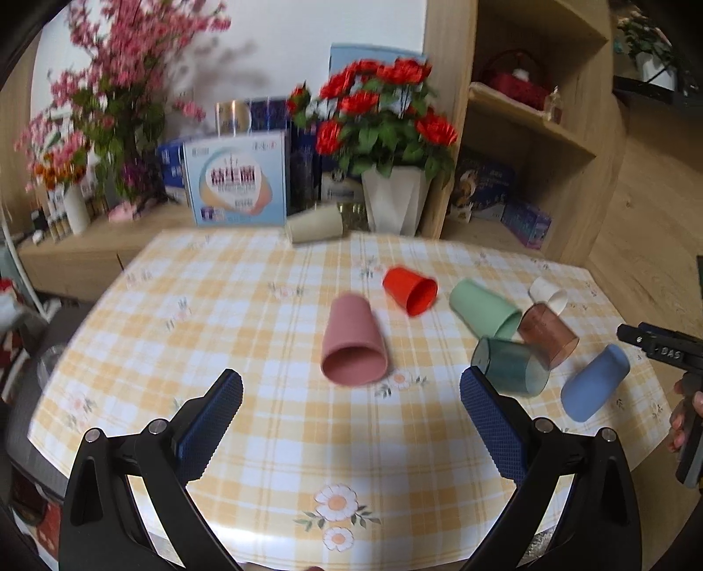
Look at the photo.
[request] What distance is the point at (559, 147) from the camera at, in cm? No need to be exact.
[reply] 55 centimeters.
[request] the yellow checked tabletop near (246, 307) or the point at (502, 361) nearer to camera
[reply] The point at (502, 361).
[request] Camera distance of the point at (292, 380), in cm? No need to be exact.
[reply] 30 centimeters.
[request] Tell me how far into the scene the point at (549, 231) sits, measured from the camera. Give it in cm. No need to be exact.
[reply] 65 centimeters.
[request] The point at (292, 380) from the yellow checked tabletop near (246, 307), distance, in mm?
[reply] 148 millimeters.
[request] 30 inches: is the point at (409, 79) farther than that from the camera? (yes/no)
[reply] No.
